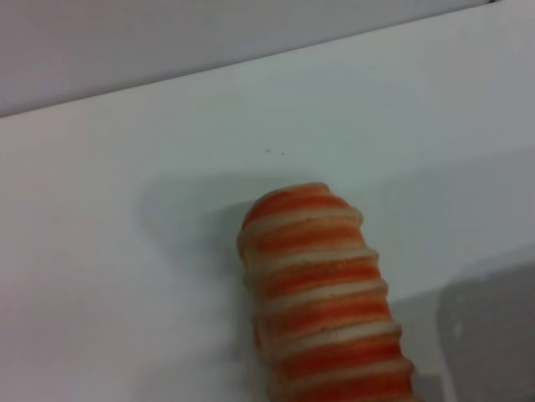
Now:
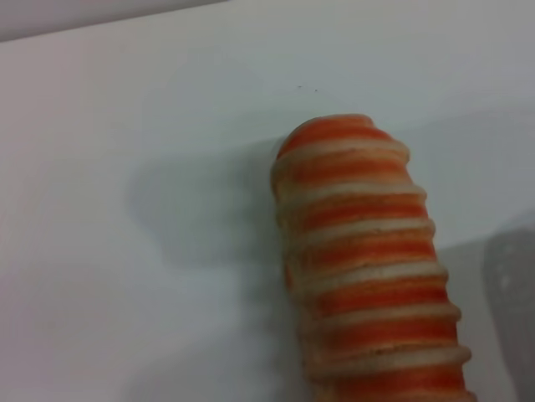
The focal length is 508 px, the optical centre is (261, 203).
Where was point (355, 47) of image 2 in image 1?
[317, 111]
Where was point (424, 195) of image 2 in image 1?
[376, 256]
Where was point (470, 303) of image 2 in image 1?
[425, 351]
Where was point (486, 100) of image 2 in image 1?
[439, 155]
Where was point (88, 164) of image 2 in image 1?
[74, 235]
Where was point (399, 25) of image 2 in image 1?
[358, 88]
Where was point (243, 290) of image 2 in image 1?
[218, 348]
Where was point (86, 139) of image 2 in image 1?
[72, 211]
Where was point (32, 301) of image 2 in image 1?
[27, 366]
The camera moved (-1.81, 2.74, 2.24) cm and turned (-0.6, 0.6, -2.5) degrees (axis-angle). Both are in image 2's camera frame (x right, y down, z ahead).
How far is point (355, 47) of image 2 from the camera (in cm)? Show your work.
Match in image 1: (317, 111)
Lens distortion: small
With the camera's turn undone = (317, 111) rotated by (0.6, -0.6, 2.5) degrees = (316, 108)
Shift in y = 108 - 47 = 61 px
Pixels from centre = 108 - 203 = -95 px
Depth = (focal length * move down - pixels from centre * move ahead) / shift = (508 * 2.74 - (-95) * 2.24) / 61 = (1391.92 - (-212.8)) / 61 = 1604.72 / 61 = 26.3 cm
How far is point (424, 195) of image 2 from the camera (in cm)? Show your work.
Match in image 1: (376, 256)
Lens distortion: small
With the camera's turn undone = (376, 256) rotated by (0.6, -0.6, 2.5) degrees = (368, 255)
Shift in y = 255 - 195 = 60 px
Pixels from centre = 255 - 203 = 52 px
Depth = (focal length * move down - pixels from centre * move ahead) / shift = (508 * 2.74 - 52 * 2.24) / 60 = (1391.92 - 116.48) / 60 = 1275.44 / 60 = 21.3 cm
